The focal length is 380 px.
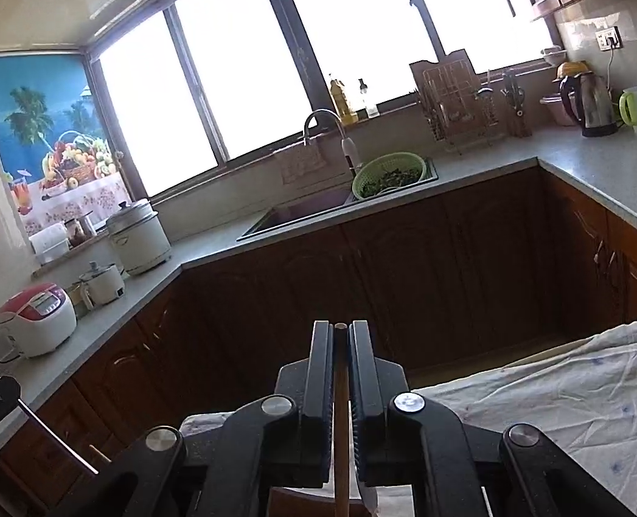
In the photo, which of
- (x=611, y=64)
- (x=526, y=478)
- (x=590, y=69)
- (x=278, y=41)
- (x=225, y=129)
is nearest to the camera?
(x=526, y=478)

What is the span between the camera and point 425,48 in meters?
1.592

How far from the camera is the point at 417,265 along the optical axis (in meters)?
1.276

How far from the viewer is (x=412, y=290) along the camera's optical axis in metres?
1.322

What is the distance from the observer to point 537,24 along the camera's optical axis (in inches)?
53.58

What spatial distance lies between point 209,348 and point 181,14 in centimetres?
187.1

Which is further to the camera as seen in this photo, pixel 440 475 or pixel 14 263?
pixel 14 263

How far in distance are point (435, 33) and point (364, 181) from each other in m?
0.875

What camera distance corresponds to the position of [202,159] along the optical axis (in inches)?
83.15

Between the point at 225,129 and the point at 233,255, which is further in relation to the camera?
the point at 225,129

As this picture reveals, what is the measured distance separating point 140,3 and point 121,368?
2065mm

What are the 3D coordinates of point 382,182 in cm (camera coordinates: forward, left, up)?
(145.9, -25.4, 30.3)

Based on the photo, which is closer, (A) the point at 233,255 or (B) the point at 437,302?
(B) the point at 437,302

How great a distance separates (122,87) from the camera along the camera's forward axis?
2.022 meters

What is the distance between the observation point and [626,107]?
2.437 ft

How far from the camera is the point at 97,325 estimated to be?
114.3 cm

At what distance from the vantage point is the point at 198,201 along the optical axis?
2027mm

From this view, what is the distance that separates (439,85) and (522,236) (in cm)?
70.0

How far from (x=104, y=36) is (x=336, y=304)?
2.224m

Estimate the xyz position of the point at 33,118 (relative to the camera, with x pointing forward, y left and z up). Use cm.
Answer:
(150.3, 157.2, 72.3)

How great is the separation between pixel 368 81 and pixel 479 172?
2.974ft

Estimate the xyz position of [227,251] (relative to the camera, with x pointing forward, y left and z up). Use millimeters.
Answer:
(1426, 353, 25)

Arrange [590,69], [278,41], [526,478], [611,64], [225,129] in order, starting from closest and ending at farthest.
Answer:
[526,478], [611,64], [590,69], [278,41], [225,129]
